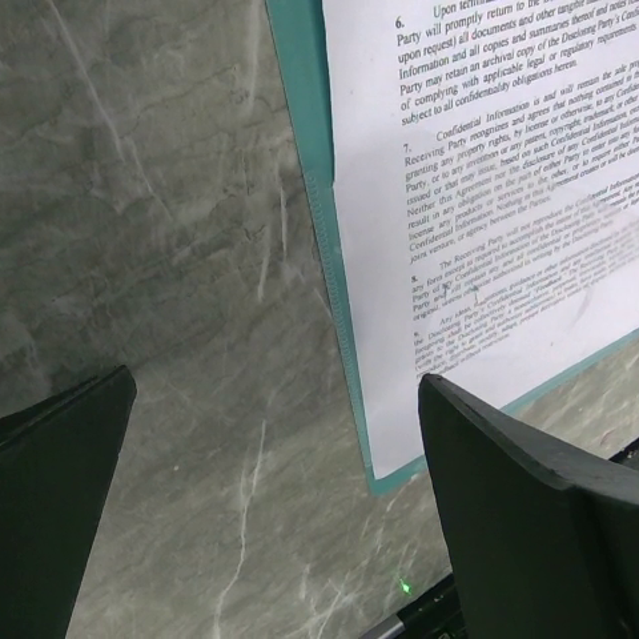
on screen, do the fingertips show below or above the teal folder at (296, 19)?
below
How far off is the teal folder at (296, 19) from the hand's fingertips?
approximately 9.5cm
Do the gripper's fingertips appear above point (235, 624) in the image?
yes
